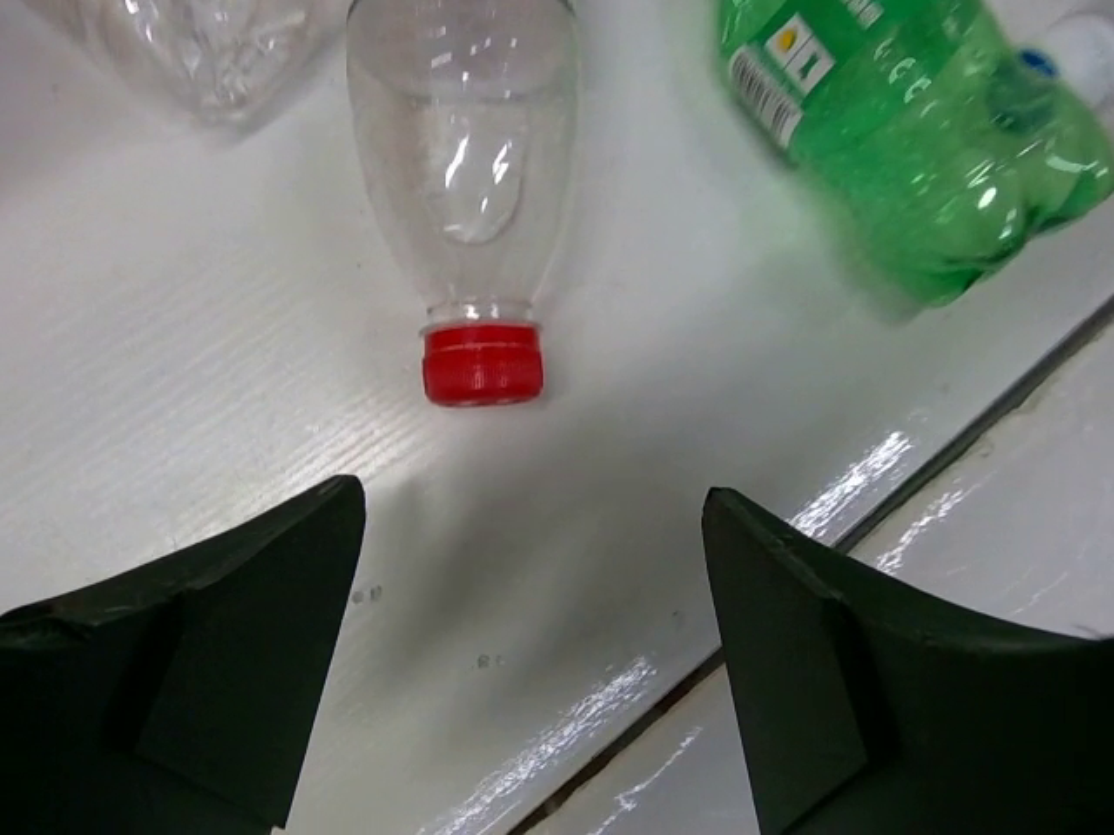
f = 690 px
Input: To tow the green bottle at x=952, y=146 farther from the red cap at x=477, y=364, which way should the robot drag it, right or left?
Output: Right
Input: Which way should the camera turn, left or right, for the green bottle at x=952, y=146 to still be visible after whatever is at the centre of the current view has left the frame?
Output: Right
